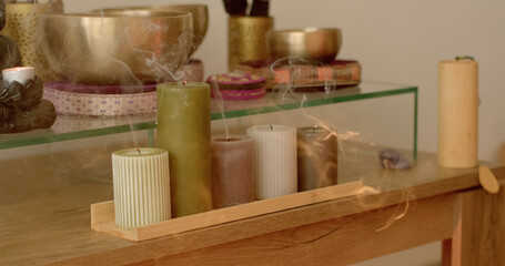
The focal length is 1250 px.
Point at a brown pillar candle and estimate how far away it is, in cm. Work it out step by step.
Location: (232, 171)
Endpoints: (232, 205), (233, 135)
Size in pixels = √((233 - 232)² + (205 - 135)²) = 70 px
True size ≈ 9.0 cm
Distance = focal length · true size / size in pixels = 1250 · 9.0 / 70 = 160.7 cm
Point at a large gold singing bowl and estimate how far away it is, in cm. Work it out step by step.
Location: (115, 47)
Endpoints: (41, 49), (190, 45)
Size in pixels = √((190 - 41)² + (49 - 45)²) = 149 px
True size ≈ 20.0 cm
Distance = focal length · true size / size in pixels = 1250 · 20.0 / 149 = 167.8 cm
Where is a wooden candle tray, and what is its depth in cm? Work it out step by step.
Location: (215, 216)
Endpoints: (93, 229), (364, 187)
Size in pixels = √((364 - 93)² + (229 - 187)²) = 274 px
True size ≈ 34.3 cm
Distance = focal length · true size / size in pixels = 1250 · 34.3 / 274 = 156.5 cm
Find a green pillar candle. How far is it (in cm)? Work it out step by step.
Location: (187, 144)
Endpoints: (181, 82), (192, 213)
Size in pixels = √((192 - 181)² + (213 - 82)²) = 131 px
True size ≈ 16.3 cm
Distance = focal length · true size / size in pixels = 1250 · 16.3 / 131 = 155.5 cm
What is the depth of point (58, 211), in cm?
166.4
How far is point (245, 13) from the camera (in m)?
2.192
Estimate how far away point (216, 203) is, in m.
1.623
